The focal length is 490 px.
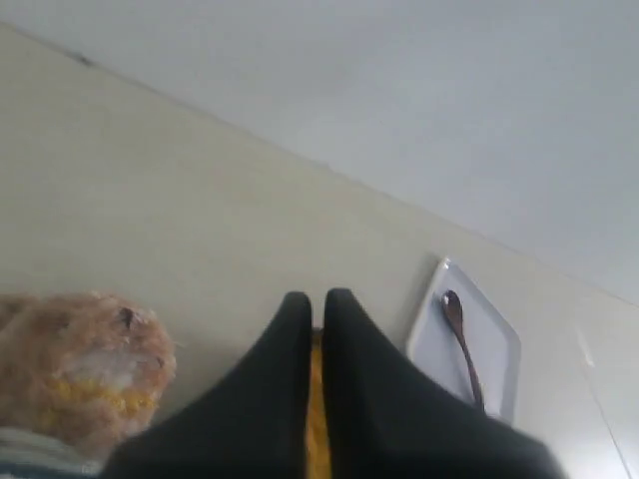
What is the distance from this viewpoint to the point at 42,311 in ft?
1.032

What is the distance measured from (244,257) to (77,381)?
27.0 centimetres

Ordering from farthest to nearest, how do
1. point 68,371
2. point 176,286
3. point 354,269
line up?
1. point 354,269
2. point 176,286
3. point 68,371

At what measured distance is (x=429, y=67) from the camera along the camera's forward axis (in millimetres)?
611

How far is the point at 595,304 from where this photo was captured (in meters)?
1.159

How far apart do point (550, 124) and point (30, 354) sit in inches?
27.52

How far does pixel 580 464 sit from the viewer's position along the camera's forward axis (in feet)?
2.450

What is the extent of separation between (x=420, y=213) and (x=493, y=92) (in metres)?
0.277

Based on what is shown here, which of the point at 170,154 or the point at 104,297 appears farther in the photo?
the point at 170,154

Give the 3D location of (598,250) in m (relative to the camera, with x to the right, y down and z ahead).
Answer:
(0.608, 0.073, 1.075)

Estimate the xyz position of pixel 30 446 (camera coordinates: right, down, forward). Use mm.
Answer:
(-154, 123, 266)

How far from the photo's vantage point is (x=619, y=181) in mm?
861

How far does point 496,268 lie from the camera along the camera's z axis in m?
0.945

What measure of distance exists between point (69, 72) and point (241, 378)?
0.564 m

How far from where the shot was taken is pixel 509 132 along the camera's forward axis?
728 millimetres

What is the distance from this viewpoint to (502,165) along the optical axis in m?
0.793

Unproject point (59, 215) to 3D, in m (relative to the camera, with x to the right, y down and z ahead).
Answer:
(-0.233, -0.002, 0.447)

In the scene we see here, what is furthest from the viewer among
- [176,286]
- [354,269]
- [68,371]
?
[354,269]

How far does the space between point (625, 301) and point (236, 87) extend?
1217mm

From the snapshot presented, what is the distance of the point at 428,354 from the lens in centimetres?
66.8

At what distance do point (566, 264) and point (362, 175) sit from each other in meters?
0.618

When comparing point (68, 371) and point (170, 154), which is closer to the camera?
point (68, 371)

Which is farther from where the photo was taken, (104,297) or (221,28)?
(221,28)
